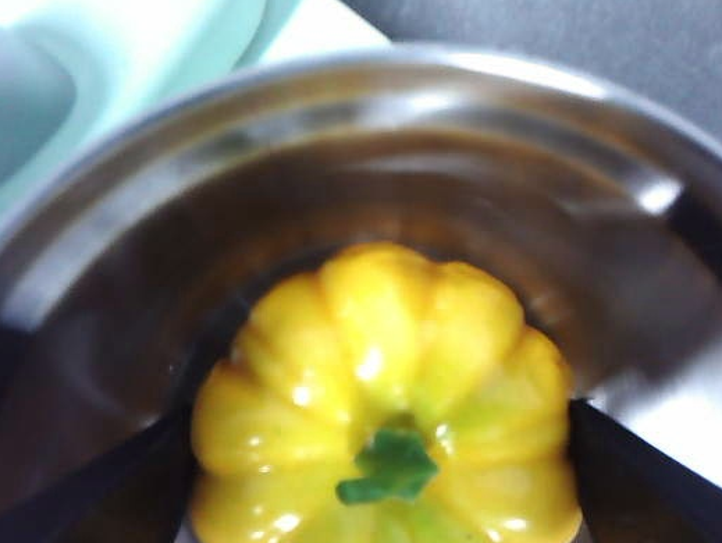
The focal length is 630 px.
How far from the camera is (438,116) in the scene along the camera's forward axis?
9.7cm

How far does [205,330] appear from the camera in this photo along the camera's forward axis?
0.132 meters

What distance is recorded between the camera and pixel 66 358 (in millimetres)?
104

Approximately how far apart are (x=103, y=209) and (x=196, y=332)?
4.4cm

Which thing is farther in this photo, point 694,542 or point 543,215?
point 543,215

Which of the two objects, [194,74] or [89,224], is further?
[194,74]

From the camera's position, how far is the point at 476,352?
103 millimetres

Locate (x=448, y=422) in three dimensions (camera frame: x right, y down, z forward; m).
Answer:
(0.014, 0.024, 0.100)

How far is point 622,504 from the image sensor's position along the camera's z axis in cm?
9.6

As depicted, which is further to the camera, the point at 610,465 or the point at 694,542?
the point at 610,465

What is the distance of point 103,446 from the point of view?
122 mm

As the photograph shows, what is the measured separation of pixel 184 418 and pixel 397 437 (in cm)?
4.2

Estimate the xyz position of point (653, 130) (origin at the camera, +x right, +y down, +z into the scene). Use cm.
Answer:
(4.2, -2.1, 9.0)

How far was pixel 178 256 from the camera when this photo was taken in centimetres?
11.1

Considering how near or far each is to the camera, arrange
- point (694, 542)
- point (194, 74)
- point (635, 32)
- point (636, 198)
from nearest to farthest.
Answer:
point (694, 542) < point (636, 198) < point (194, 74) < point (635, 32)

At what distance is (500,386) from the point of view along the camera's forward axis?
0.103 meters

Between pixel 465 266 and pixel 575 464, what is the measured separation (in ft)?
0.136

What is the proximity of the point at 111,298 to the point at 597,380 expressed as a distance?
0.095 m

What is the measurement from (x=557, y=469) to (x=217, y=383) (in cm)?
5.9

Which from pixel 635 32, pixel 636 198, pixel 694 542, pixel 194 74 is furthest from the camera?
pixel 635 32

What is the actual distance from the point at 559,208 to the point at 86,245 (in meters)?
0.077

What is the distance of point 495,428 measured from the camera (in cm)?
10.1

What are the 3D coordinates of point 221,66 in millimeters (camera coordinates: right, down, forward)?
(-35, -52, 160)
